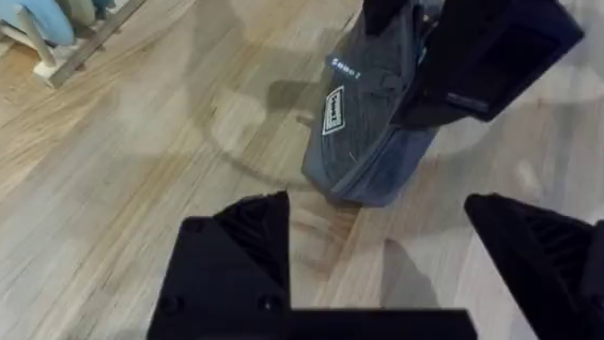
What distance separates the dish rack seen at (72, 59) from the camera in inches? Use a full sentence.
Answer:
The range from the camera to the dish rack seen at (72, 59) is 12.2 inches.
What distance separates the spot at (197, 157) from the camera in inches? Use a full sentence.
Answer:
The range from the camera to the spot at (197, 157) is 12.0 inches.
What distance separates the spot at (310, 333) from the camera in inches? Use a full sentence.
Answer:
The range from the camera to the spot at (310, 333) is 3.7 inches.
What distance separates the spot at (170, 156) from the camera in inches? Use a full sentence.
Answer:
The range from the camera to the spot at (170, 156) is 11.9 inches.
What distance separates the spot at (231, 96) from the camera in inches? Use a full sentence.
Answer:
The range from the camera to the spot at (231, 96) is 13.2 inches.
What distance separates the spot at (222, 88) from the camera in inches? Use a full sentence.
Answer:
The range from the camera to the spot at (222, 88) is 13.3 inches.
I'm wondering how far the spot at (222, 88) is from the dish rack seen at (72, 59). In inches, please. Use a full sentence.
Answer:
The actual distance between the dish rack seen at (72, 59) and the spot at (222, 88) is close to 4.8 inches.
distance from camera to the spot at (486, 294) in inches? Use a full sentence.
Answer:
Along the camera's viewing axis, the spot at (486, 294) is 11.9 inches out.
